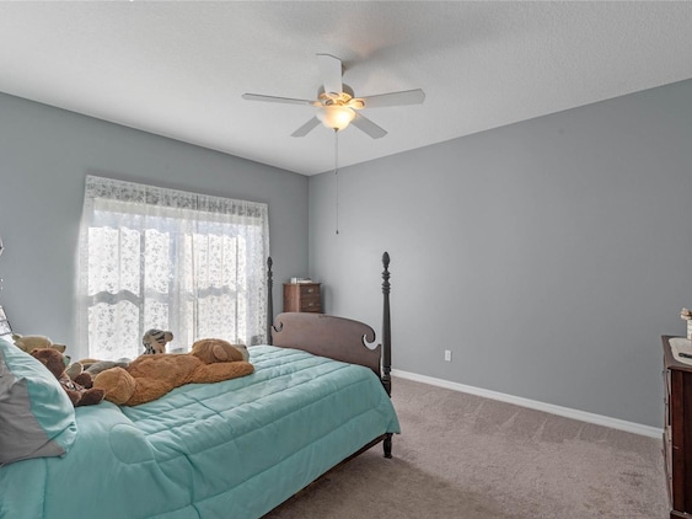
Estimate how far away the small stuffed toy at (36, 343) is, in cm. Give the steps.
Edge pixels: (14, 343), (65, 345)
Physical span ≈ 28.3 cm
Apparent span = √((65 − 14)² + (345 − 343)²) = 51 px
Focal length ≈ 380 px
Depth = focal length × physical span ÷ apparent span = 380 × 28.3 ÷ 51 = 210.9 cm
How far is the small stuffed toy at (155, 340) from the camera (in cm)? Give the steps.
Edge pixels: (142, 338), (173, 338)
Physical span ≈ 22.3 cm
Apparent span = 173 − 142 = 31 px
Depth = focal length × physical span ÷ apparent span = 380 × 22.3 ÷ 31 = 273.4 cm
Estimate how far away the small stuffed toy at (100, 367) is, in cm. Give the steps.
Edge pixels: (69, 368), (127, 365)
Physical span ≈ 33.4 cm
Apparent span = √((127 − 69)² + (368 − 365)²) = 58 px
Depth = focal length × physical span ÷ apparent span = 380 × 33.4 ÷ 58 = 218.8 cm
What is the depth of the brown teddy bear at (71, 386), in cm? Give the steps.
Edge pixels: (41, 348), (94, 405)
Physical span ≈ 36.6 cm
Apparent span = √((94 − 41)² + (405 − 348)²) = 78 px
Depth = focal length × physical span ÷ apparent span = 380 × 36.6 ÷ 78 = 178.3 cm
